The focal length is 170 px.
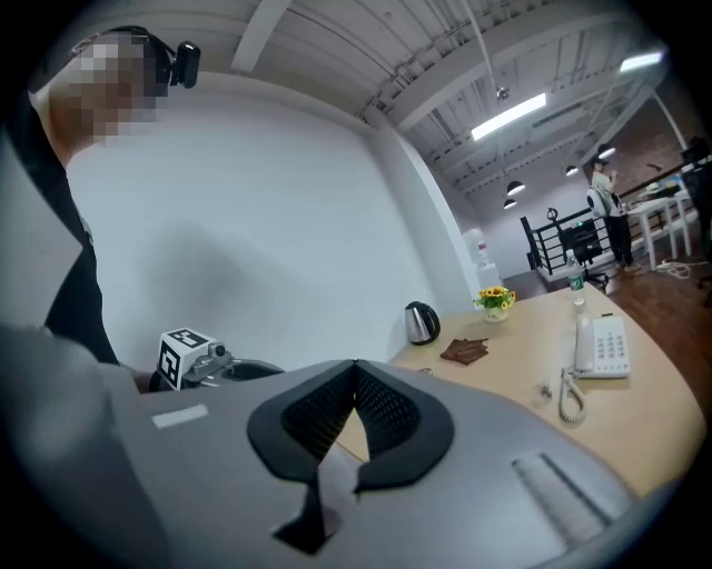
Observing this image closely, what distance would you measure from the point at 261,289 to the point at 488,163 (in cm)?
560.5

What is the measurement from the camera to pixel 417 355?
74.5cm

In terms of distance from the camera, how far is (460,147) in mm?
2386

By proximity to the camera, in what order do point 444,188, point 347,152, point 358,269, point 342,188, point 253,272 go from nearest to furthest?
1. point 253,272
2. point 358,269
3. point 342,188
4. point 347,152
5. point 444,188

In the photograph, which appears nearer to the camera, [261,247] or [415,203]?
[261,247]

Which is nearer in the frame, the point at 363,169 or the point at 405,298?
the point at 405,298

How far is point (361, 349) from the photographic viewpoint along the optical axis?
2.355 ft

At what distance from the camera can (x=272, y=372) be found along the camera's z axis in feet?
0.709

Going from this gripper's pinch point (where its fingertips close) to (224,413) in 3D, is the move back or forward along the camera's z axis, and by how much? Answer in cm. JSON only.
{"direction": "back", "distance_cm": 6.5}

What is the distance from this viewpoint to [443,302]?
1333 millimetres

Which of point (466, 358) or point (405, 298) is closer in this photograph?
point (466, 358)

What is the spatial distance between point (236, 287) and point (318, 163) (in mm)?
853

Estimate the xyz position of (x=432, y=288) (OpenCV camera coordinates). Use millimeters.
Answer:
(607, 73, 1310)

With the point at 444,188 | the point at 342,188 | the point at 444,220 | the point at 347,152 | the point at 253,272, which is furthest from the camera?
the point at 444,188

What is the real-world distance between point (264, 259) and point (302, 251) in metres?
0.160

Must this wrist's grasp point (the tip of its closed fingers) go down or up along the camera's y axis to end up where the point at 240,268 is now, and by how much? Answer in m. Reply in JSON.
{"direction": "up", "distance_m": 0.091}

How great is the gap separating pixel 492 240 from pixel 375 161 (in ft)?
17.020

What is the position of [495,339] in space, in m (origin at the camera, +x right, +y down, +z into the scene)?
(0.566, 0.248, 0.557)

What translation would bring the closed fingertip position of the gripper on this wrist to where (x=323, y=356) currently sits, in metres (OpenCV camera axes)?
(-0.126, 0.240, 0.496)

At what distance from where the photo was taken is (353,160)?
3.769 feet

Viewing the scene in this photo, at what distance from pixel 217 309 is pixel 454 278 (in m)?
1.484

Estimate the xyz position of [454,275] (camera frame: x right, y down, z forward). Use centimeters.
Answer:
(78.5, -3.7, 126.1)

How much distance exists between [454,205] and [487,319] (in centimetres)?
376.7

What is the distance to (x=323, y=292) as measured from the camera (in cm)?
68.4

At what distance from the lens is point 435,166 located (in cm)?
288.2

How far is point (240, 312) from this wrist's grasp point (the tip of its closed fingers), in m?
0.521

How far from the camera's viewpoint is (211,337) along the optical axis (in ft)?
1.292
